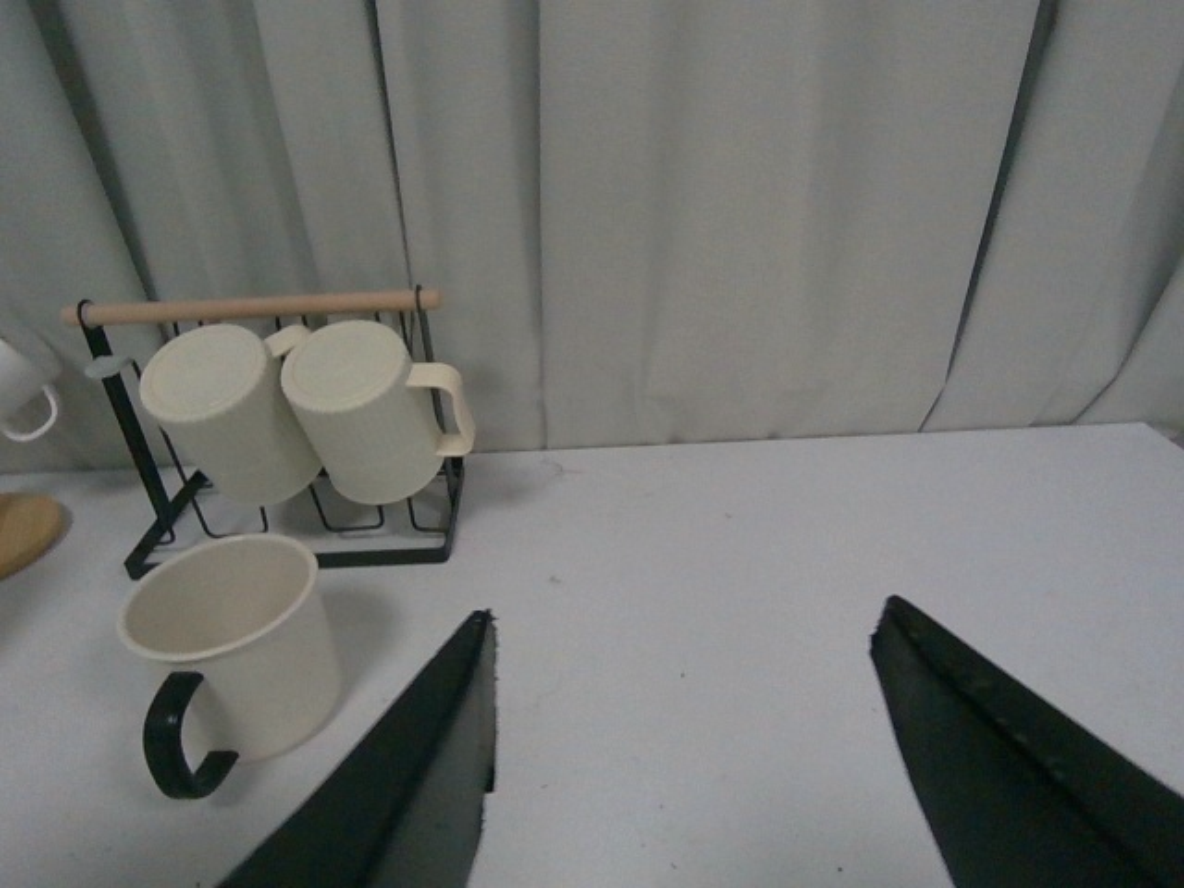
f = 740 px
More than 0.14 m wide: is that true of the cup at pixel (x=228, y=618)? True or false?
false
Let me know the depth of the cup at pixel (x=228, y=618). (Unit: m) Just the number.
0.419
